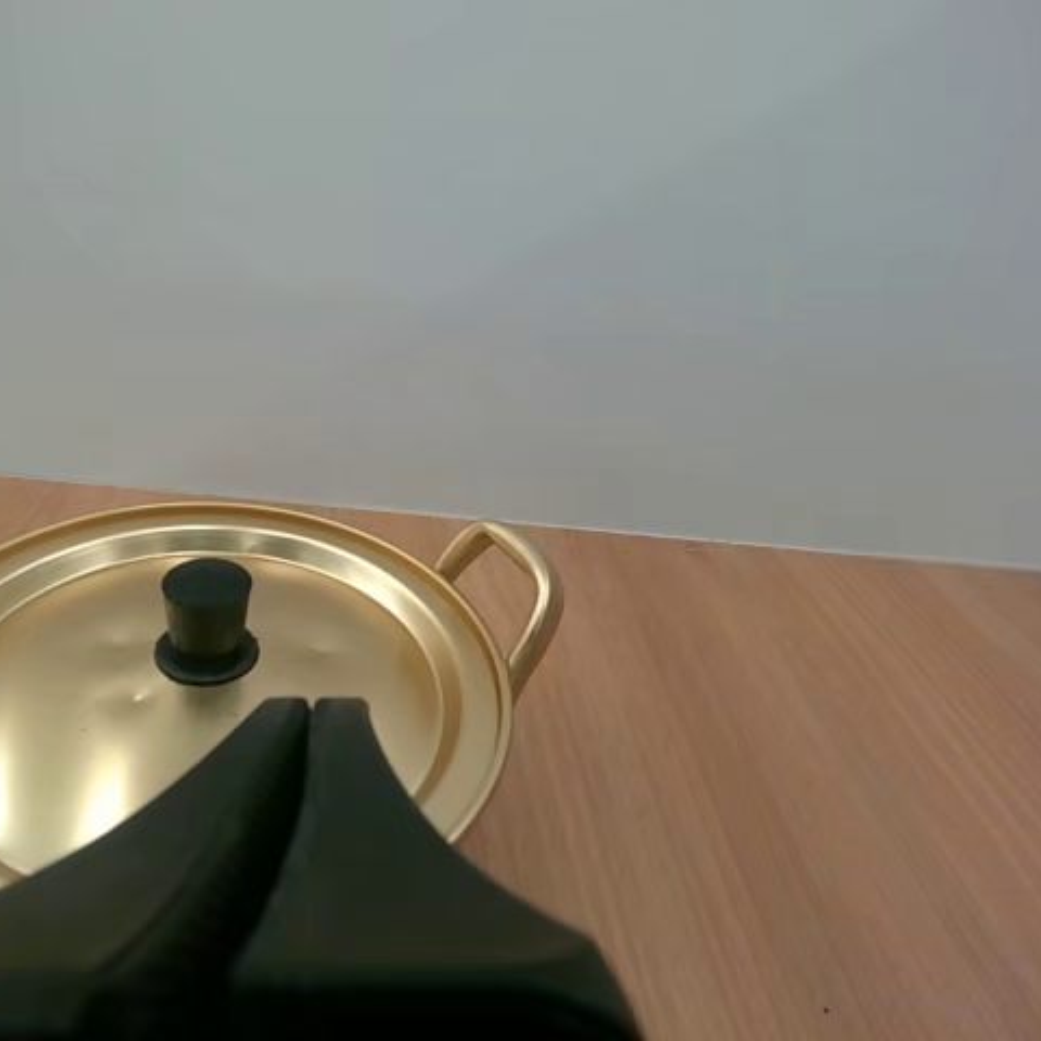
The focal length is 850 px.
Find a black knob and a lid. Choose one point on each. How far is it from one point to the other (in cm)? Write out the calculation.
Black knob: pixel (209, 649), depth ≈ 21.2 cm
Lid: pixel (22, 710), depth ≈ 20.8 cm
Gap across the image ≈ 4.8 cm
Depth gap = 21.2 − 20.8 = 0.4 cm
Distance = √(gap across the image² + depth gap²) = √(4.8² + 0.4²) = 4.8 cm
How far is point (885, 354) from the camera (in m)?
0.409
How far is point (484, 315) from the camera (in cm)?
39.2
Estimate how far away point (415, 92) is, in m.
0.339
